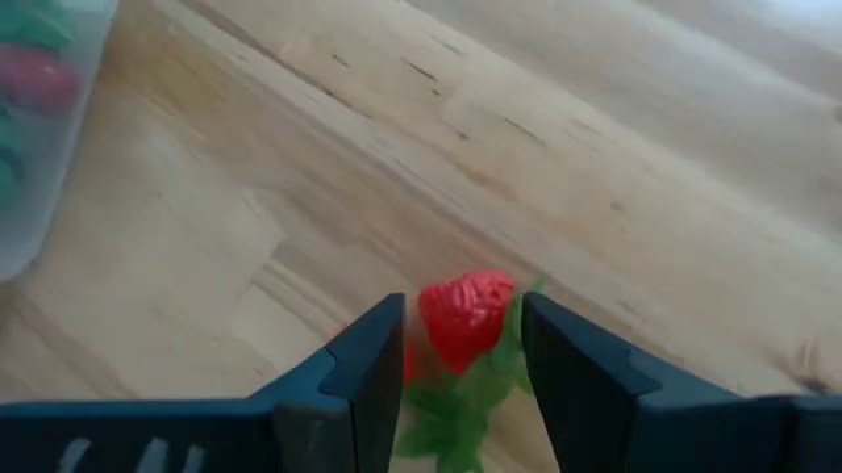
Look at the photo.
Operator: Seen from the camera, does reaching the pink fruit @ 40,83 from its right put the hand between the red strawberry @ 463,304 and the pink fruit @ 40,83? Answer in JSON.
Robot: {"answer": "yes"}
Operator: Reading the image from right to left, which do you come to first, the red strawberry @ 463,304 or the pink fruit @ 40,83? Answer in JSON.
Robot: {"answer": "the red strawberry"}
